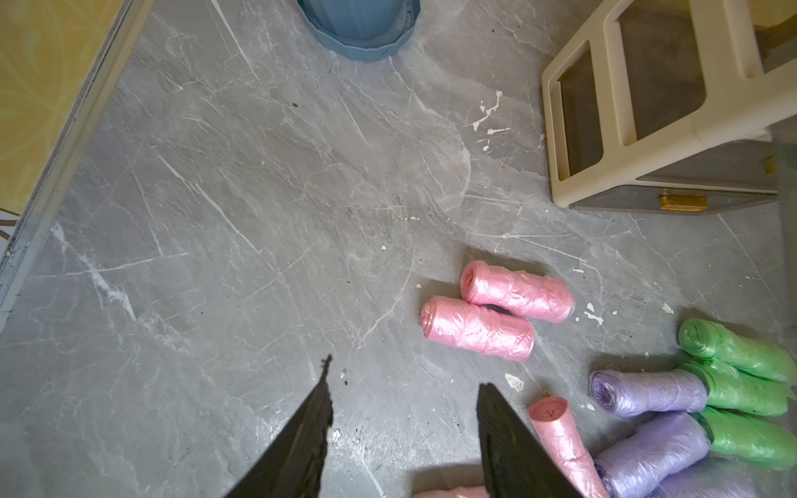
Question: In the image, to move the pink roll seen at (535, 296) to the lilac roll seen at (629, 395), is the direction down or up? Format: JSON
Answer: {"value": "down"}

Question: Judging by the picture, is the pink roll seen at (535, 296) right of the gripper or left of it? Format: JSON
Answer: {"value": "right"}

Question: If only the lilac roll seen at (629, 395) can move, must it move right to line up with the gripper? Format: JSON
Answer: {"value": false}

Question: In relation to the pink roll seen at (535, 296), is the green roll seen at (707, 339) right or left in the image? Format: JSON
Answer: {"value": "right"}

